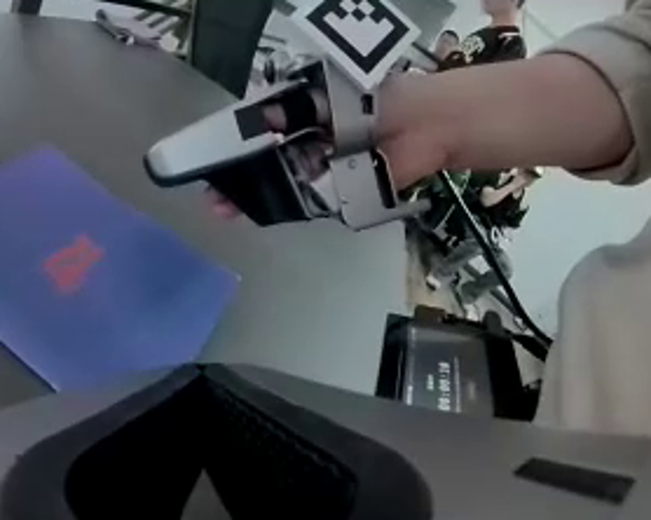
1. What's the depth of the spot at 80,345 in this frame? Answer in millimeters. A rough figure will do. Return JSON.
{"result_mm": 174}
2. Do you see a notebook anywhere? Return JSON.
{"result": true}
